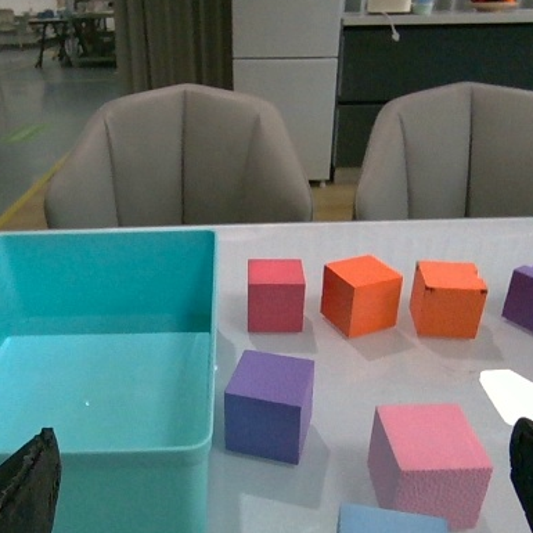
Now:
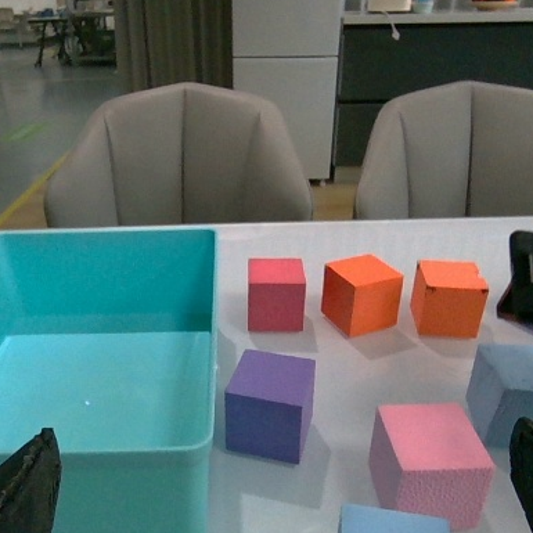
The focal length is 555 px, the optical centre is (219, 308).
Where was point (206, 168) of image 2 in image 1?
[206, 169]
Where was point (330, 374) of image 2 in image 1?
[329, 375]
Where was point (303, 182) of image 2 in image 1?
[303, 183]
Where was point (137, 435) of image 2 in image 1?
[137, 435]
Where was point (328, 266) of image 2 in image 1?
[328, 267]
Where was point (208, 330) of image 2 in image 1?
[207, 331]
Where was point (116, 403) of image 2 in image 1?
[116, 404]
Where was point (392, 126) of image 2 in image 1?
[391, 127]
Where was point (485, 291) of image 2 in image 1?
[484, 292]
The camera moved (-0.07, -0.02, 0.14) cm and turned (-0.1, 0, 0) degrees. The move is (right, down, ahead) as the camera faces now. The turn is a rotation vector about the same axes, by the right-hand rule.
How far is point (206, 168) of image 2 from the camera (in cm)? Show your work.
In image 1: (206, 169)
Lens distortion: small
Corrected for the turn = (206, 169) rotated by (0.1, 0, 0) degrees = (206, 168)
Shift in x = 206 - 206 = 0 px, too small to triangulate
Depth ≈ 105.4 cm
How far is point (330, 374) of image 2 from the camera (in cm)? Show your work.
In image 1: (329, 375)
Lens distortion: small
Corrected for the turn = (329, 375) rotated by (0.1, 0, 0) degrees = (329, 374)
Shift in x = 329 - 330 = -1 px, too small to triangulate
Depth ≈ 53.0 cm
